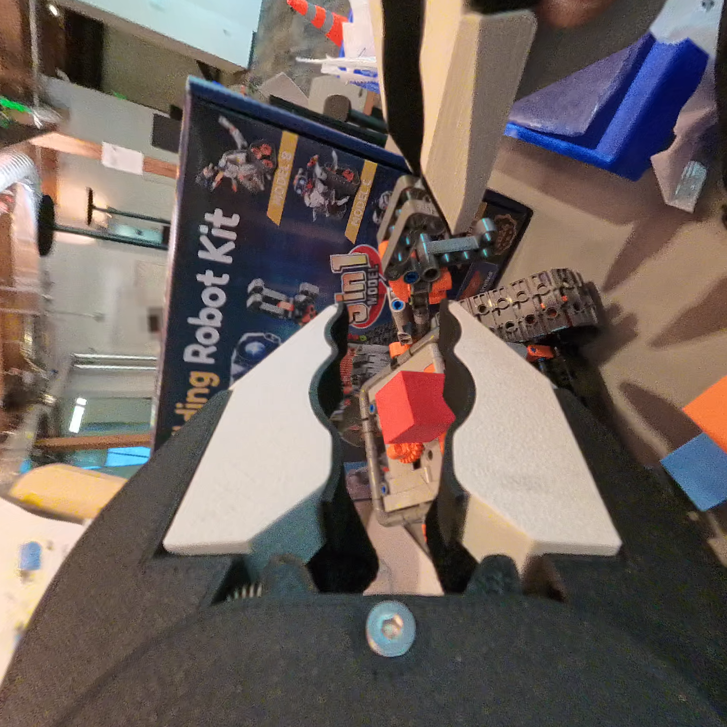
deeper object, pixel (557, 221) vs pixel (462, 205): Pixel (557, 221)
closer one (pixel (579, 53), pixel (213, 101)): Pixel (579, 53)
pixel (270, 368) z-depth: 0.102 m
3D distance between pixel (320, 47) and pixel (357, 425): 4.553 m
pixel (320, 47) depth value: 3.721 m
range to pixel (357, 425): 0.355 m
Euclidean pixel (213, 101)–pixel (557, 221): 0.220 m
